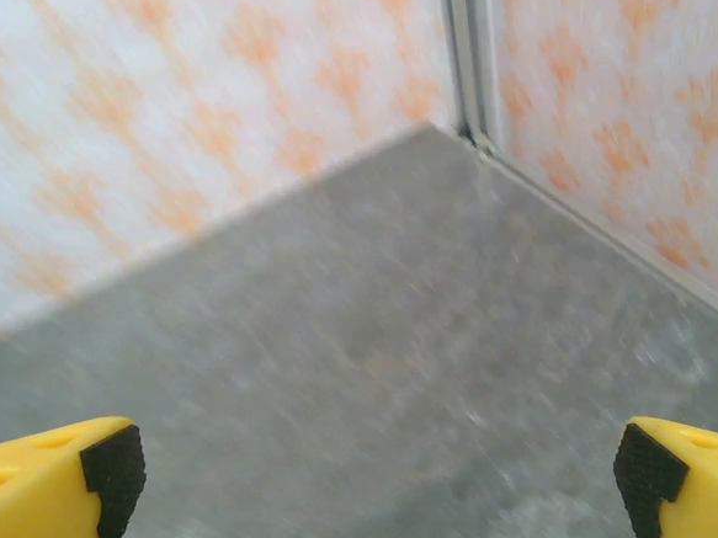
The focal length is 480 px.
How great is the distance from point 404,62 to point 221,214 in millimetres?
257

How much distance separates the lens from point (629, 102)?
1.155ft

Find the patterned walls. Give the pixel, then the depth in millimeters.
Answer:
(224, 78), 447 millimeters

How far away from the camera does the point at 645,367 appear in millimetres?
293

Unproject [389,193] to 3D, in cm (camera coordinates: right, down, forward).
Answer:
(3.1, -7.6, 48.6)

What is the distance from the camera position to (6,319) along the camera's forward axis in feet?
1.636

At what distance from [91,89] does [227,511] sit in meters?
0.354

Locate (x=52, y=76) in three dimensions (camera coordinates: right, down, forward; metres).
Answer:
(-0.250, -0.157, 0.396)

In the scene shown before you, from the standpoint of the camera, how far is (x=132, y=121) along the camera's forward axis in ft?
1.439

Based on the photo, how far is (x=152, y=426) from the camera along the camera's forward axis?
0.364 meters

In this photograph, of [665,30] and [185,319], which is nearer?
[665,30]

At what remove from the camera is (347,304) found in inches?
15.62

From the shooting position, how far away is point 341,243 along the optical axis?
0.453m

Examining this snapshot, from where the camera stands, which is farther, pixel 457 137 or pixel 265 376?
pixel 457 137

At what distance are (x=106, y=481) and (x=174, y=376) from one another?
1.078ft

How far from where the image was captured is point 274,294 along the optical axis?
0.428m

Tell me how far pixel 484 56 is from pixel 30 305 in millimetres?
534

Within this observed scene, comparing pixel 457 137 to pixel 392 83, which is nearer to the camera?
pixel 392 83
